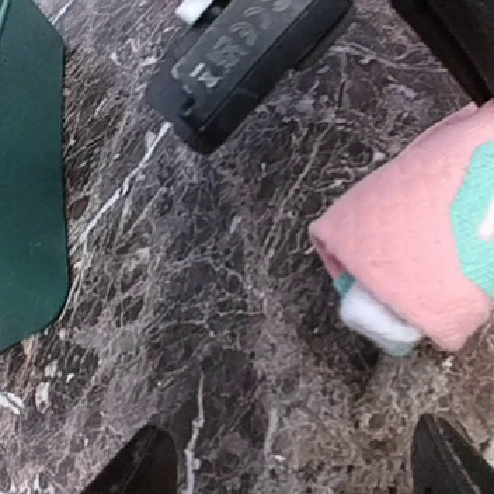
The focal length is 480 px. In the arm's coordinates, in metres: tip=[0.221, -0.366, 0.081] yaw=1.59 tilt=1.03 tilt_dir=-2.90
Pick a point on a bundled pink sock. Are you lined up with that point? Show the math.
Bundled pink sock: pixel (430, 244)
Going straight down, the gripper lands at: (367, 451)
Gap right in the image ≈ 0.033 m
Gap up in the image ≈ 0.048 m
Image right, in the arm's axes = (cos(yaw), sin(yaw)) = (cos(1.59), sin(1.59)) = (-0.019, 1.000)
Image up, in the arm's axes = (-sin(yaw), cos(yaw)) = (-1.000, -0.019)
Move = gap right * image right + gap up * image up = 0.033 * (-0.019, 1.000) + 0.048 * (-1.000, -0.019) = (-0.049, 0.032) m
Goal = tip + move = (0.221, -0.366) + (-0.049, 0.032) = (0.172, -0.334) m
Distance to move = sqrt((-0.049)^2 + 0.032^2) = 0.059 m
Lined up (within 0.02 m)? 0.059 >= 0.02, so no
